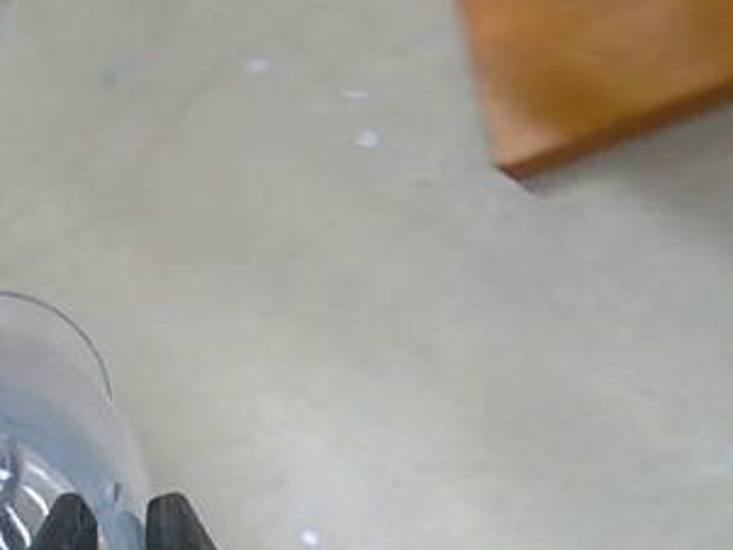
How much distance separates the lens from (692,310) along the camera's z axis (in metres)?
0.384

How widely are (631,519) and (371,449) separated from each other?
0.100 metres

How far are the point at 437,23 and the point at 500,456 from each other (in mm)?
175

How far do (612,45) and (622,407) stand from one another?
0.406ft

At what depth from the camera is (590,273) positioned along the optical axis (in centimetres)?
40.2

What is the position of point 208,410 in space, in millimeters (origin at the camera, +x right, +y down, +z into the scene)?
(-70, 59, 461)

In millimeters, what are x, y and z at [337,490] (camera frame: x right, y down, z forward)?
(-12, 86, 425)

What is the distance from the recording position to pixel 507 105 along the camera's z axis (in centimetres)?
40.8

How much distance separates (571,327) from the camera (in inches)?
15.74

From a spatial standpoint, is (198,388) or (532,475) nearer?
(532,475)

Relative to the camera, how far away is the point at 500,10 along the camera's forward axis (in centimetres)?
41.9

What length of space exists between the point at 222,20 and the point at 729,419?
28.1cm

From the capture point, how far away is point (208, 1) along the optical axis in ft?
1.678

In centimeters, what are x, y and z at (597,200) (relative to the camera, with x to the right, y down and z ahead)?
(7.8, -2.5, 40.6)

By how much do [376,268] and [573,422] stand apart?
0.327 feet

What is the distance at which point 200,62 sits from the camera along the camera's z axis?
50.6 centimetres

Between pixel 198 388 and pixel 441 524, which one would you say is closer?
pixel 441 524

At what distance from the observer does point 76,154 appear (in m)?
0.532

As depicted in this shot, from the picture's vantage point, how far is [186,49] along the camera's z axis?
1.679ft

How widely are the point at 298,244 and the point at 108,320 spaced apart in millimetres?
107
